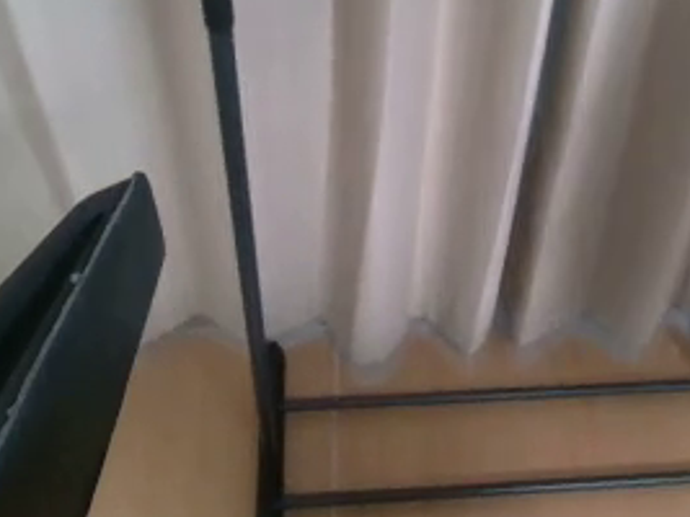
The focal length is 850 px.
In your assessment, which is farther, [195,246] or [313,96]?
[195,246]

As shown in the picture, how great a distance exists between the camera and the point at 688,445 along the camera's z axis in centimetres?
132.5

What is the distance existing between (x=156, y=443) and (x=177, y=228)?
34.6 centimetres

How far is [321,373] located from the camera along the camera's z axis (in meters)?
1.437

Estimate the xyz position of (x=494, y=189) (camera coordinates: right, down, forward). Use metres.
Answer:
(0.205, -0.095, 1.142)

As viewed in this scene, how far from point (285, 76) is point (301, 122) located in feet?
0.265

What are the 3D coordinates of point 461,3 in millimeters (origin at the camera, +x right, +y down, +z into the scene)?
(139, -305, 995)

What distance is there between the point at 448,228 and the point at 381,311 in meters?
0.172

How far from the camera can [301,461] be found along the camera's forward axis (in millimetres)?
1330

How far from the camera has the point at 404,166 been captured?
1.146m

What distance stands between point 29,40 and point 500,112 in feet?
1.843

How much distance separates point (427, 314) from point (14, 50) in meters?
0.763

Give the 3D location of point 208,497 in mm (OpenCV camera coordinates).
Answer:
(-203, 358, 1301)

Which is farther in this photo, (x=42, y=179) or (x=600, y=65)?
(x=42, y=179)

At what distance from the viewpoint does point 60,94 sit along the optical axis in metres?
1.051

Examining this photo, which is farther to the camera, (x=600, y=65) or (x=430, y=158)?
(x=430, y=158)

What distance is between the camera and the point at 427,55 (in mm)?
1034

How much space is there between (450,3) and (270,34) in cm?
21.9

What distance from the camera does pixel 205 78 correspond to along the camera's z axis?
1059 mm

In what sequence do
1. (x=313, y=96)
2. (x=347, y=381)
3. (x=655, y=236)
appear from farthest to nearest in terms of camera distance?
(x=347, y=381) > (x=655, y=236) > (x=313, y=96)

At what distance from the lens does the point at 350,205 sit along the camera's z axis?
1.190 metres

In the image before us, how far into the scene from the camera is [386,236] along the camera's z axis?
1220 mm

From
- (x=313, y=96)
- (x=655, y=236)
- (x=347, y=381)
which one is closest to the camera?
(x=313, y=96)
